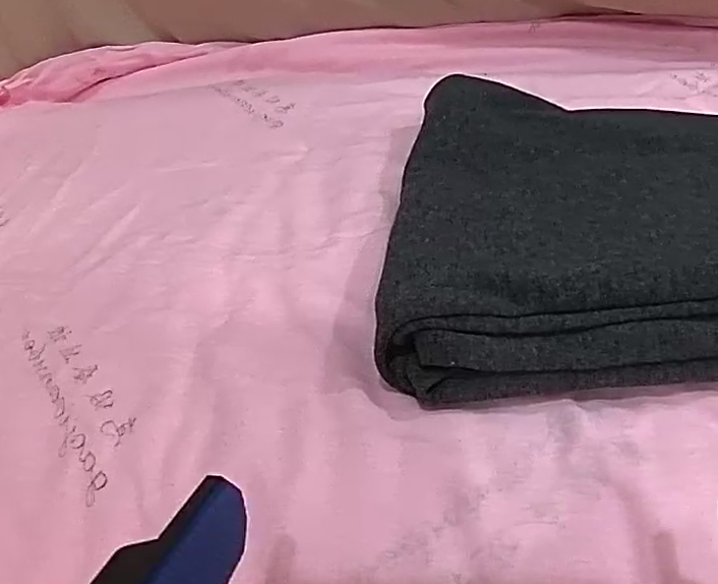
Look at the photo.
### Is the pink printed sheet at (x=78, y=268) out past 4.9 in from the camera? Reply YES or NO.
YES

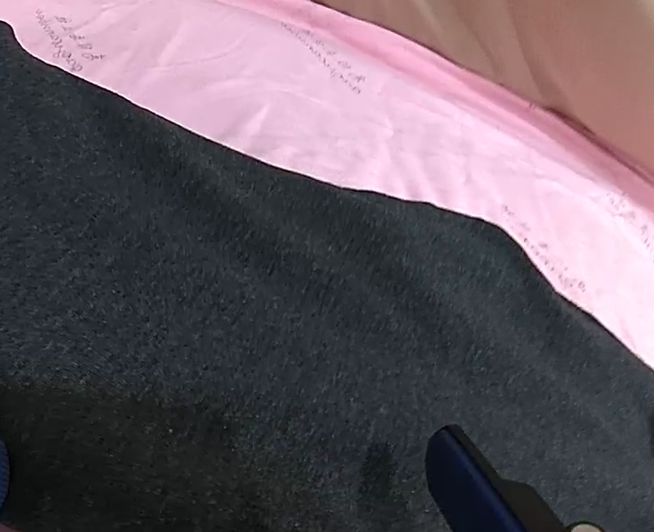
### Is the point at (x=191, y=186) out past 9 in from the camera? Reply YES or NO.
NO

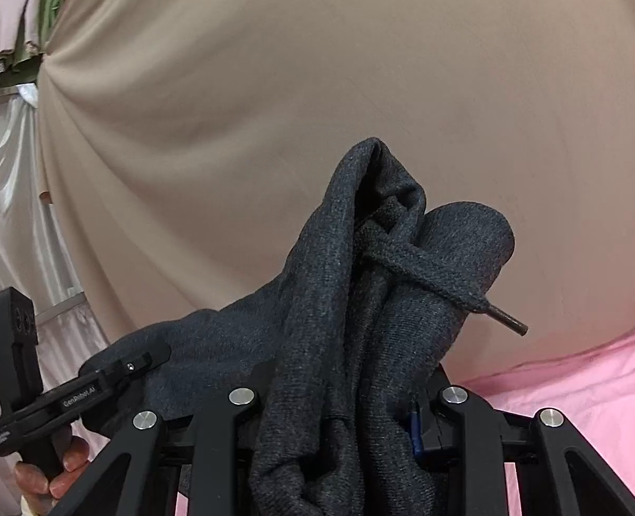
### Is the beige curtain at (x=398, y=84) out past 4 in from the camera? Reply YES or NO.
YES

